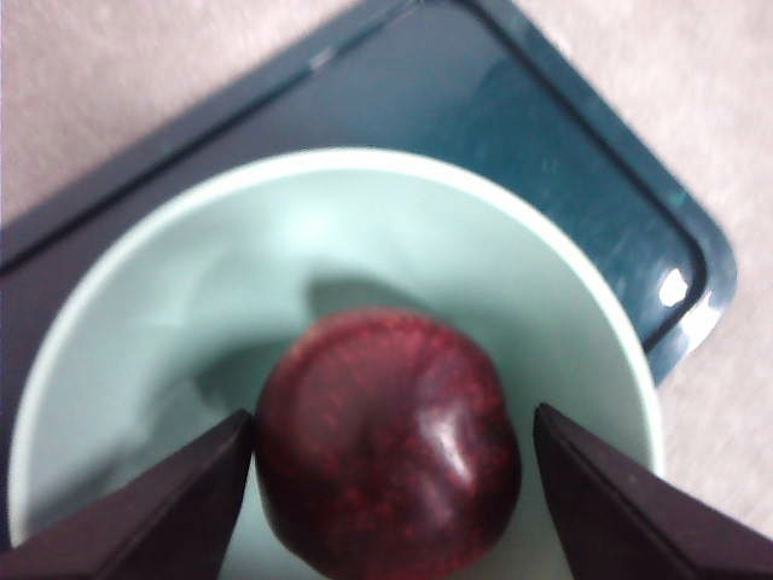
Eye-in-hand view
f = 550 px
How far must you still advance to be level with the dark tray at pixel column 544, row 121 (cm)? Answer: 10 centimetres.
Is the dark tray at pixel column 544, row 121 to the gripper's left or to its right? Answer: Right.
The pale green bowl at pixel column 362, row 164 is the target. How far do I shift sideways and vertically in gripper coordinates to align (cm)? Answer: Left by 1 centimetre, up by 5 centimetres.
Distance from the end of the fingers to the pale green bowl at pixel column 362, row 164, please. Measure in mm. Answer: 58 millimetres.
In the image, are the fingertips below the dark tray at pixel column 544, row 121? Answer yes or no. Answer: Yes.
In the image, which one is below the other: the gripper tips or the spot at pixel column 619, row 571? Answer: In the image, the spot at pixel column 619, row 571 is below the gripper tips.
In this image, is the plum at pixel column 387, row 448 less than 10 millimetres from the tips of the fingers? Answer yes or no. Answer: No.
